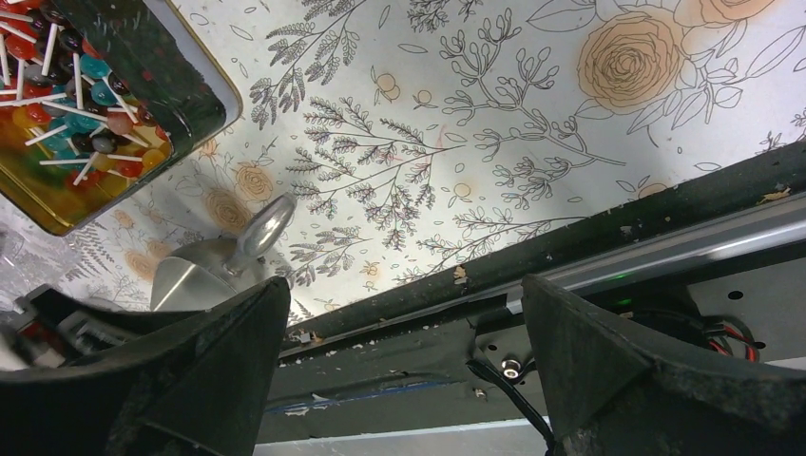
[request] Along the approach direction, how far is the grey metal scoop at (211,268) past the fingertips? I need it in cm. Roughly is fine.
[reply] about 8 cm
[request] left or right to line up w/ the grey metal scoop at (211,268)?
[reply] left
